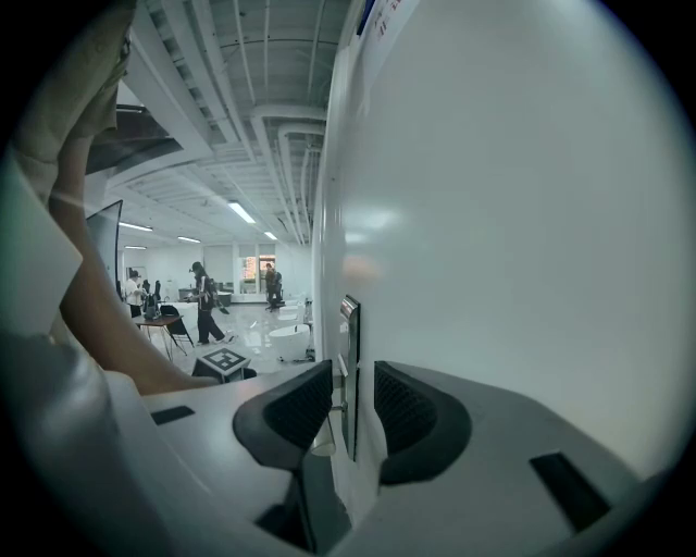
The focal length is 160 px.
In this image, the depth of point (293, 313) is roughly 3.66 m.
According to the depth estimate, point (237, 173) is 1.62 m from the camera.
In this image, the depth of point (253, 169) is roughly 1.63 m.
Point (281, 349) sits 2.40 m from the camera.
